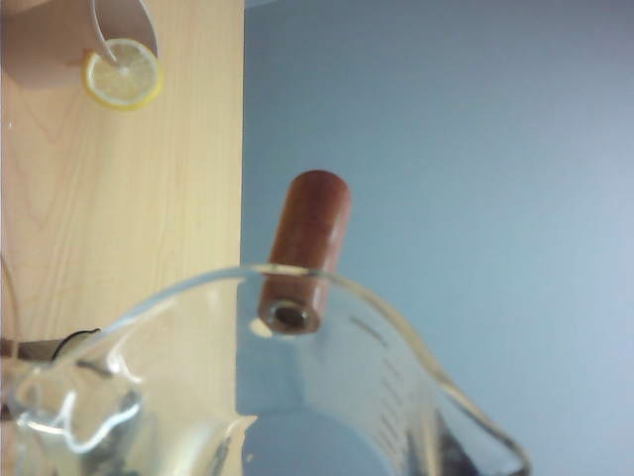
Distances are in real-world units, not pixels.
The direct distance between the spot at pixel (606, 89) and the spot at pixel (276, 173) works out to 1.32 meters.
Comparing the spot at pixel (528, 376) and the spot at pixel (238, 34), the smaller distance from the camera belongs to the spot at pixel (238, 34).
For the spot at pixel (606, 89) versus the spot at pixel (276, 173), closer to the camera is the spot at pixel (606, 89).
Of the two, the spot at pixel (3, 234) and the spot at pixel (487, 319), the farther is the spot at pixel (487, 319).
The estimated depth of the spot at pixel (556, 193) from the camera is 1.57 meters.
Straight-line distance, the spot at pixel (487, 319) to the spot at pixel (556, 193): 0.50 meters.
